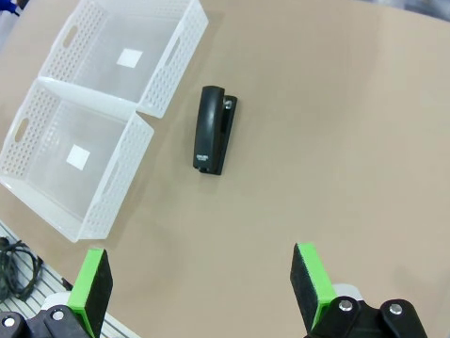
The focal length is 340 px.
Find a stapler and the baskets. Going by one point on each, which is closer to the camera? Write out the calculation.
Stapler: pixel (212, 128), depth ≈ 44.7 cm
Baskets: pixel (46, 180), depth ≈ 62.7 cm
Comparison: 44.7 < 62.7
Closer to the camera: stapler
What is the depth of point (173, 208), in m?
0.491
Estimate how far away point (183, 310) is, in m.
0.438
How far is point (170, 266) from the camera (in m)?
0.465
